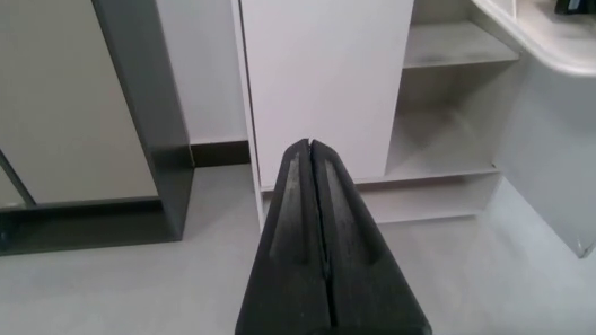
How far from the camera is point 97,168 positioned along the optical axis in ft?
1.941

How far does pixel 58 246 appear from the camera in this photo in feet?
2.295

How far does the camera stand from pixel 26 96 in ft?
1.647

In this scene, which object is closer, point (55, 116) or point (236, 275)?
point (55, 116)

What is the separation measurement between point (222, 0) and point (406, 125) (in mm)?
449

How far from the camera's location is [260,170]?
0.644 m

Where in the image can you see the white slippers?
(546,28)

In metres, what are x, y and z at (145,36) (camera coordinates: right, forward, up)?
(-0.255, 0.598, 0.217)

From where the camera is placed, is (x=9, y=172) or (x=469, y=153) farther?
(x=469, y=153)

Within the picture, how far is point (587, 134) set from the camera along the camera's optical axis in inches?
19.79

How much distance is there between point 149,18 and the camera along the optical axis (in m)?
0.632

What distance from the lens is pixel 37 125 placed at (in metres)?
0.532

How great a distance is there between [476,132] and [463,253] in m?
0.239

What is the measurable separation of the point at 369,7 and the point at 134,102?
14.18 inches

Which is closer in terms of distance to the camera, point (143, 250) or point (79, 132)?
point (79, 132)

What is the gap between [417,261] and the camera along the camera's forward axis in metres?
0.714

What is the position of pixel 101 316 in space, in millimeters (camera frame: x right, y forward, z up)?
(-344, 619, -260)

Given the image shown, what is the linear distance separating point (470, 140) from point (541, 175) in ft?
0.589
